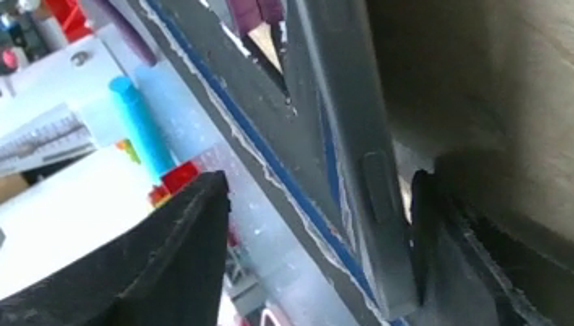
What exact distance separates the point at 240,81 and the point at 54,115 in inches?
24.10

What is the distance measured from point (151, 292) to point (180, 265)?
1.6 centimetres

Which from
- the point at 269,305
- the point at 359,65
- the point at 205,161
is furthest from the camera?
the point at 269,305

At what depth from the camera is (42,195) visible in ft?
10.087

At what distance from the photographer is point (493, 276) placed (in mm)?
89

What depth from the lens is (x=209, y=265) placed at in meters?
0.127

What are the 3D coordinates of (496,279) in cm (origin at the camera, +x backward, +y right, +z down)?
(-8.8, 2.6, 1.4)

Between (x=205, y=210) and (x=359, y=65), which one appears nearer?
(x=359, y=65)

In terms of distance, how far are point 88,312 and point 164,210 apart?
41 millimetres

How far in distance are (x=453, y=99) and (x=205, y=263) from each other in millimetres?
50

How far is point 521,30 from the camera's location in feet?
0.284

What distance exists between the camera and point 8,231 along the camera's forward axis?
298.4 centimetres

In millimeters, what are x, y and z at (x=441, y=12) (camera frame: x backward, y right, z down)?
(-102, 23, -22)

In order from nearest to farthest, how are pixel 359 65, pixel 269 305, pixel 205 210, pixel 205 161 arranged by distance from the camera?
pixel 359 65 → pixel 205 210 → pixel 205 161 → pixel 269 305

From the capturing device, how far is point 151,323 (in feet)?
0.290

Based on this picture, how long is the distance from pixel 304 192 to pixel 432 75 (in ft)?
0.467

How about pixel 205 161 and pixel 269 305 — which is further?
pixel 269 305

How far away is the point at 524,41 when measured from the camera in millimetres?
87

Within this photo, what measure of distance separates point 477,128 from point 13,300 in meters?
0.072

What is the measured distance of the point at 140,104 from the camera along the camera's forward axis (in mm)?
748

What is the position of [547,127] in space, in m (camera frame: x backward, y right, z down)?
(-0.094, 0.035, -0.005)

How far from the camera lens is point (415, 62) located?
0.392ft
